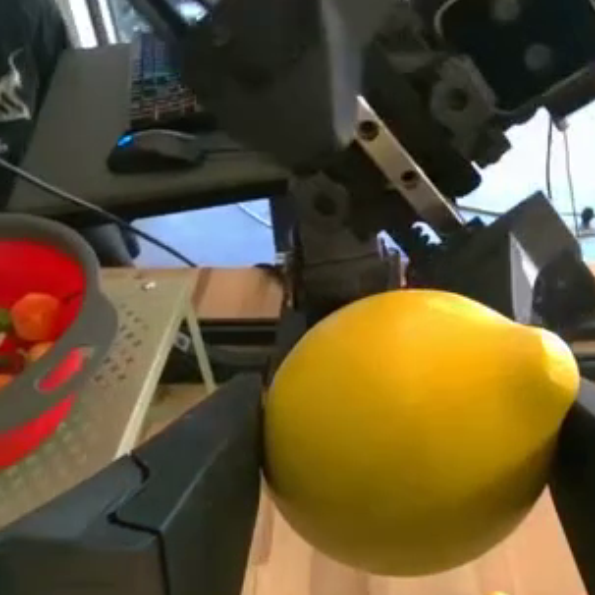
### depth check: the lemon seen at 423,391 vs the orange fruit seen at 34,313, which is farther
The orange fruit is farther.

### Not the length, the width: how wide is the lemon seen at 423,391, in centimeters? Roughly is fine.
The lemon seen at 423,391: about 4 cm.

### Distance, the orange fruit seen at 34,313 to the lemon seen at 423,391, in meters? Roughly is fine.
~0.37 m

